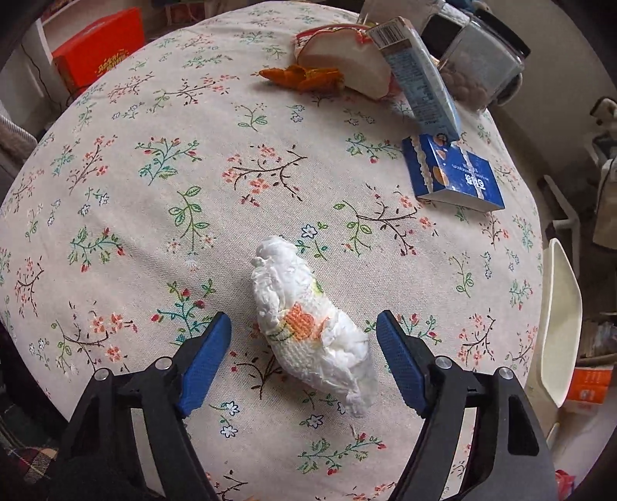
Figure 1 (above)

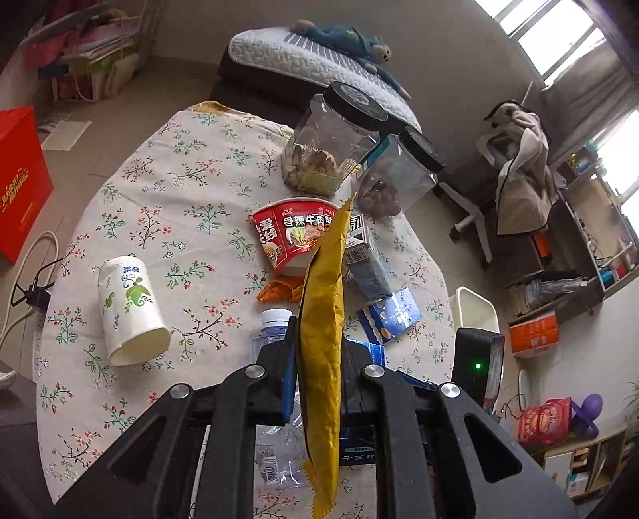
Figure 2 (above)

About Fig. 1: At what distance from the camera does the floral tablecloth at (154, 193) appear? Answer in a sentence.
The floral tablecloth at (154, 193) is at a depth of 127 mm.

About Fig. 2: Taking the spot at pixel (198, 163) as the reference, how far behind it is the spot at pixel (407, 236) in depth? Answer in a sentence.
The camera's distance to the spot at pixel (407, 236) is greater than its distance to the spot at pixel (198, 163) by 169 mm.

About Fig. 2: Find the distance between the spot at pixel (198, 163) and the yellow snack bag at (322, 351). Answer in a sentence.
The 3D distance between the spot at pixel (198, 163) and the yellow snack bag at (322, 351) comes to 334 mm.

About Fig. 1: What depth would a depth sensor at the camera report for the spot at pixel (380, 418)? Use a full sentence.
The distance between the camera and the spot at pixel (380, 418) comes out to 112 mm.

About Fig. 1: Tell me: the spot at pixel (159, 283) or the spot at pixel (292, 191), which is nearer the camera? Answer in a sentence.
In the comparison between the spot at pixel (159, 283) and the spot at pixel (292, 191), the closer to the camera is the spot at pixel (159, 283).

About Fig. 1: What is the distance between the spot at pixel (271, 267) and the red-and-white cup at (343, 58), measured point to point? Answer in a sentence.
A string stretched from the spot at pixel (271, 267) to the red-and-white cup at (343, 58) would measure 188 mm.

